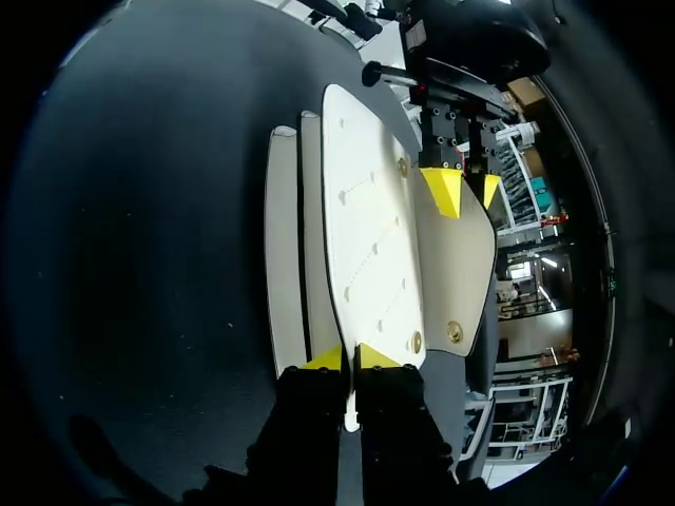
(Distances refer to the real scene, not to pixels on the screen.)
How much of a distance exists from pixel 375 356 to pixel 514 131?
10.589 feet

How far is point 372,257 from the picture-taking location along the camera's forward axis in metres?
0.13

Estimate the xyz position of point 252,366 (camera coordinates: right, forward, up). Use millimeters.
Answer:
(-61, 120, -65)

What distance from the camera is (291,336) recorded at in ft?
0.43

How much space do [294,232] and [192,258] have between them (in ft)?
0.23

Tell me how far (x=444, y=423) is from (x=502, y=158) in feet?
9.55

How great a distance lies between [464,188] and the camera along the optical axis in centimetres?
15.3

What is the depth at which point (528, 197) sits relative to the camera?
1906 mm

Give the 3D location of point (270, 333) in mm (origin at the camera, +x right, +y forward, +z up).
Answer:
(-51, 133, -46)

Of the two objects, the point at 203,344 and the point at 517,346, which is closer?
the point at 203,344

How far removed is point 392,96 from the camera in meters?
0.49

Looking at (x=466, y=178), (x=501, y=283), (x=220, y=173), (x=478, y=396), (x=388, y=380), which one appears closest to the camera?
(x=388, y=380)

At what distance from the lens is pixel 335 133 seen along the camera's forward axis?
0.353ft

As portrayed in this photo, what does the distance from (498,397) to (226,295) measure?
12.141ft

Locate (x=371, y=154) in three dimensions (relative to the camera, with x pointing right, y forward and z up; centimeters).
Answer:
(1.5, 13.7, 7.2)

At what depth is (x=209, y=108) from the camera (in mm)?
118

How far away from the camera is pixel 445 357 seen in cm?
37.0

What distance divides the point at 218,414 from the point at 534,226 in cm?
288.5

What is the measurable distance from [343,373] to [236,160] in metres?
0.15

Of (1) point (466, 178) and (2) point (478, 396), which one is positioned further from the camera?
(2) point (478, 396)

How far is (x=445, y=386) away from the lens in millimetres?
358

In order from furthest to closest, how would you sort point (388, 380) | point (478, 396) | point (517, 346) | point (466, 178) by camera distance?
point (517, 346), point (478, 396), point (466, 178), point (388, 380)

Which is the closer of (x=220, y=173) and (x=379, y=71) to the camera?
(x=379, y=71)
